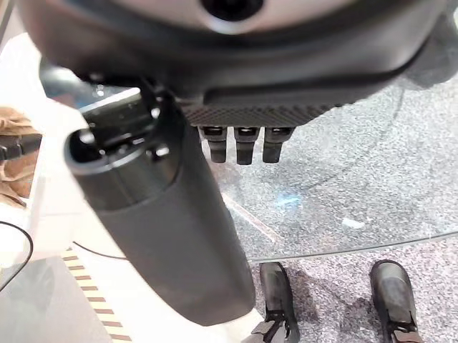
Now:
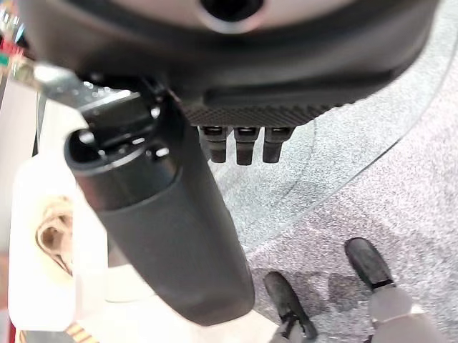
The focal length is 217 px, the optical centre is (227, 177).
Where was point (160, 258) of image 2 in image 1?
on the gripper
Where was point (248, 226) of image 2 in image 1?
[263, 202]
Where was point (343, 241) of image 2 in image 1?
[372, 260]
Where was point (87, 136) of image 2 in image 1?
on the gripper
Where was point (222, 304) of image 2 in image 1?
on the gripper
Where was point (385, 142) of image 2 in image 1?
out of view
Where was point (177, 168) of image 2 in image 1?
on the gripper
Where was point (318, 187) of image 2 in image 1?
[368, 188]
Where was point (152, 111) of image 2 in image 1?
on the gripper
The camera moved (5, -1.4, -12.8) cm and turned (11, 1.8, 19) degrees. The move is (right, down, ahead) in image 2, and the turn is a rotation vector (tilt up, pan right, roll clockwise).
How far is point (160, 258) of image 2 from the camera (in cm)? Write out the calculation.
Same point in image 1: it moves with the camera, so can't triangulate
Estimated depth ≈ 8.4 cm
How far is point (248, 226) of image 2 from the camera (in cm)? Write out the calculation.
Same point in image 1: (263, 202)
Lens distortion: small
Without the rotation = (263, 202) rotated by (-11, -1.8, -19) degrees = (271, 232)
Shift in x = 271 − 248 = 23 px
Pixels from centre = 271 − 227 = 44 px
Depth = (focal length × move right − pixels from centre × move ahead) / shift = (217 × 5 − 44 × (-12.8)) / 23 = (1085 − (-563.2)) / 23 = 1648.2 / 23 = 71.7 cm
